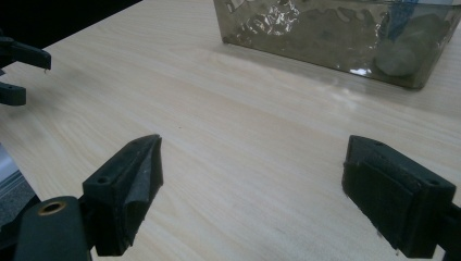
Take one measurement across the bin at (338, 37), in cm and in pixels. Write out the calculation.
Real span ≈ 22.3 cm
Edges: (237, 45), (445, 45)
Span in pixels = 445 − 237 = 208 px
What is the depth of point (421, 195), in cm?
6.3
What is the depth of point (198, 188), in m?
0.19
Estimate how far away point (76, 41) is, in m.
0.47
